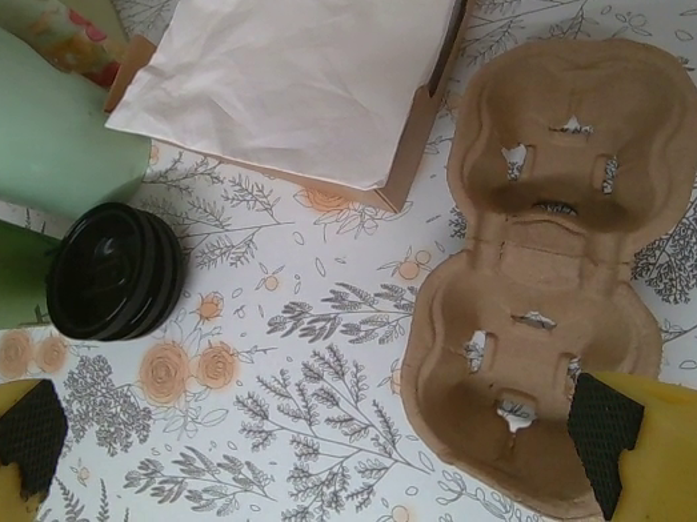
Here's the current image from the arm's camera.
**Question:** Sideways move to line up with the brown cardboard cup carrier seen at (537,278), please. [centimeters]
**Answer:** right: 10.3 centimeters

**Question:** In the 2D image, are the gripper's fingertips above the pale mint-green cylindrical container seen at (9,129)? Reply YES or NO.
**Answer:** NO

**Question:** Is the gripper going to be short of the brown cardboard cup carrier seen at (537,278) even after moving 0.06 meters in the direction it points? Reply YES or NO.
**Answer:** YES

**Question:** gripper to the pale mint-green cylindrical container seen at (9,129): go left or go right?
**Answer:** left

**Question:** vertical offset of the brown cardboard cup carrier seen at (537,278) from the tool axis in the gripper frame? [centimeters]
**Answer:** down: 6.1 centimeters

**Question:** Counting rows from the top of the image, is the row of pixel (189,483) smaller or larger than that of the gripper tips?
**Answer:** larger

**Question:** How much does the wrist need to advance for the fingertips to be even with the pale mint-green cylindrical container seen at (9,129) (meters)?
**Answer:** about 0.221 meters

